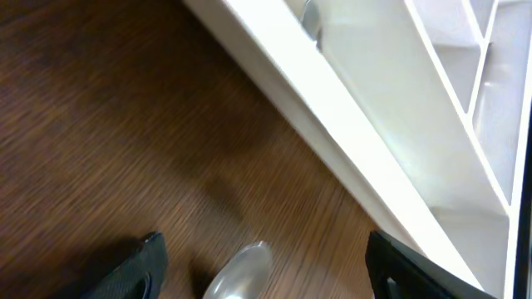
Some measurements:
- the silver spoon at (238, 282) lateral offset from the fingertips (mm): left 11
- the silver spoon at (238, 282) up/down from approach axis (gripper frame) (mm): down 27
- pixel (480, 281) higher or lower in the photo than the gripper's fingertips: lower
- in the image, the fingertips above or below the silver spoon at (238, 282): above
